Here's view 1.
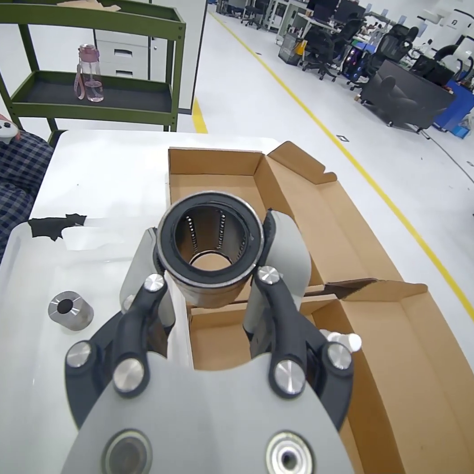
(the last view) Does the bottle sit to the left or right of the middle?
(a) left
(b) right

a

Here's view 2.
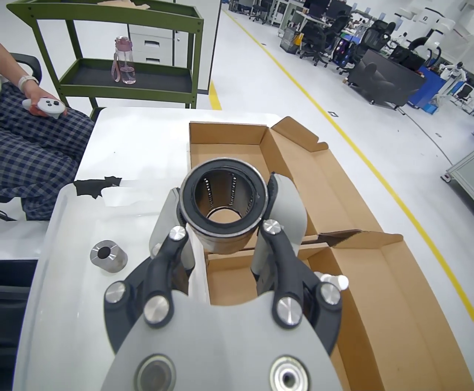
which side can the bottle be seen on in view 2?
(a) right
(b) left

b

